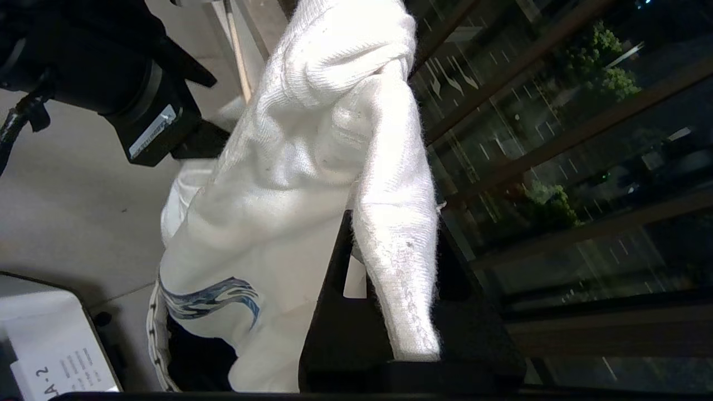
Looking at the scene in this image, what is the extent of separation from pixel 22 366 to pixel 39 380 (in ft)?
0.10

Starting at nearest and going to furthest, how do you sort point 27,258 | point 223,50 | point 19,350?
point 19,350
point 27,258
point 223,50

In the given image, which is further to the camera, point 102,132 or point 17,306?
point 102,132

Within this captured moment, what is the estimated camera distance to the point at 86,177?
0.81 meters

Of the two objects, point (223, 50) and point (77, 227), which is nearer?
point (77, 227)

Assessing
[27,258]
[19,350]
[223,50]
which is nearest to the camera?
[19,350]

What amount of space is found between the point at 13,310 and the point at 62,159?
0.43 m

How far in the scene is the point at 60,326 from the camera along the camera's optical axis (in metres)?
0.52

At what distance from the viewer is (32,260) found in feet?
2.32

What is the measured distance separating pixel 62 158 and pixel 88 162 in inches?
1.98

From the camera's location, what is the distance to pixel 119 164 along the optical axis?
86.2 centimetres

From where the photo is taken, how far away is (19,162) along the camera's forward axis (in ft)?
2.53

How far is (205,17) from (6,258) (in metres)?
0.86

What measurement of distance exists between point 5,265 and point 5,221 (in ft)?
0.30

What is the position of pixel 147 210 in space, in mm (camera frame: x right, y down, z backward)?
(-501, 24, -843)

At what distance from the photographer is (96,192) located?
31.94 inches

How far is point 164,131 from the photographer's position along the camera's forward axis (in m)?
0.20

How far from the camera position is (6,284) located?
20.21 inches

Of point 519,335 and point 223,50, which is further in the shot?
point 223,50

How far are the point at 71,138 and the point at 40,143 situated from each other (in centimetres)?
5.8

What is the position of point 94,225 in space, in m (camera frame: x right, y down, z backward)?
(-0.582, 0.054, -0.780)

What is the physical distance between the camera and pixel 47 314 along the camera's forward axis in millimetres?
521

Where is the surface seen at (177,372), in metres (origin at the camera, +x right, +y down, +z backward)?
(-0.262, 0.249, -0.513)
